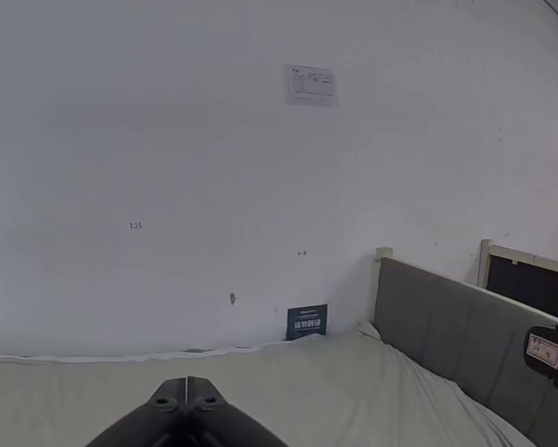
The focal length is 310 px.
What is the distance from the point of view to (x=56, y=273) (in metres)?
0.889

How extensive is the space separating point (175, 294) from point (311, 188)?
0.637 m

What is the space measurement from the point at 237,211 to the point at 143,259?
372mm

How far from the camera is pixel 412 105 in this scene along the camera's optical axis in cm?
136.9

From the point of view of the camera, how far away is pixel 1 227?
2.627 ft

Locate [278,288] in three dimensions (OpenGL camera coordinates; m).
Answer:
(0.004, -0.245, -1.191)

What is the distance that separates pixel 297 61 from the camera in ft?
3.777

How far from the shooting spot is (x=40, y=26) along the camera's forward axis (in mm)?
782

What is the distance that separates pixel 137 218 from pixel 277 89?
69.5cm

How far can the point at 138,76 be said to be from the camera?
94.6 centimetres

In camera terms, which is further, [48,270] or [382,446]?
[48,270]

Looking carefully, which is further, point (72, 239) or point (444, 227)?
point (444, 227)

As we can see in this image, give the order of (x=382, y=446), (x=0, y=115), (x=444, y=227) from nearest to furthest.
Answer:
1. (x=382, y=446)
2. (x=0, y=115)
3. (x=444, y=227)

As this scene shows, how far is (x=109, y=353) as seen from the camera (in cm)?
97.5

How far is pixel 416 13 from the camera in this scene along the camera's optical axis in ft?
4.501

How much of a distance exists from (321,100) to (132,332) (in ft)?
3.735

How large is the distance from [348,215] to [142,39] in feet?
3.357

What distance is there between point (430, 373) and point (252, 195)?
839mm

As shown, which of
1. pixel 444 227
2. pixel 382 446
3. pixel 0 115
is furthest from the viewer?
pixel 444 227

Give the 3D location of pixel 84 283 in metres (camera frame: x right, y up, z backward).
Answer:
(-0.665, -0.210, -0.930)

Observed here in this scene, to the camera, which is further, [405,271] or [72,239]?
[405,271]

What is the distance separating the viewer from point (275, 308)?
119.4 centimetres

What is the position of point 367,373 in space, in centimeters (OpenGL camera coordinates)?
(30.2, -45.0, -91.0)
